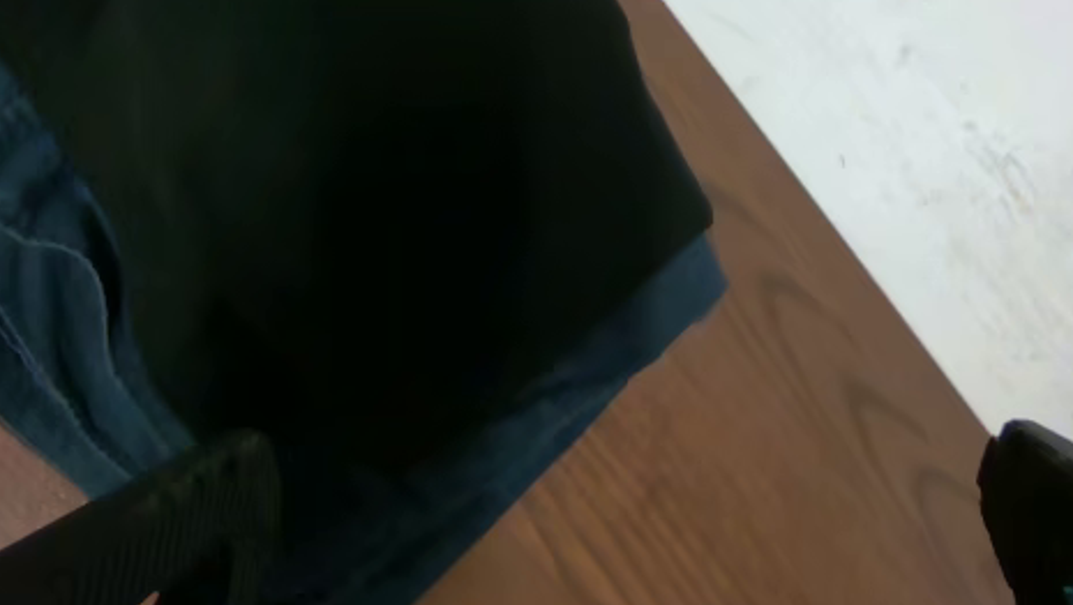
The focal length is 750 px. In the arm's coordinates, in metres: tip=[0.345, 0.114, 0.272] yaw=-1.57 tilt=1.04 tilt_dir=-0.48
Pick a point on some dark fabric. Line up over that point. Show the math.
Dark fabric: at (321, 65)
Where the gripper would land: (189, 500)
Gap right in the picture ≈ -0.013 m, ignoring height (the point only appears right of the landing spot because of the viewpoint)
Gap up in the picture ≈ 0.131 m
Picture right, in the arm's axes = (cos(yaw), sin(yaw)) = (cos(-1.57), sin(-1.57)) = (0.001, -1.000)
Picture up, in the arm's axes = (-sin(yaw), cos(yaw)) = (1.000, 0.001)
Move = gap right × picture right + gap up × picture up = -0.013 × (0.001, -1.000) + 0.131 × (1.000, 0.001) = (0.131, 0.013) m
Target = tip + move = (0.345, 0.114) + (0.131, 0.013) = (0.476, 0.127) m
Length of the move = √(0.131² + 0.013²) = 0.132 m
Lined up to begin with (within 0.02 m)? 0.132 ≥ 0.02, so no
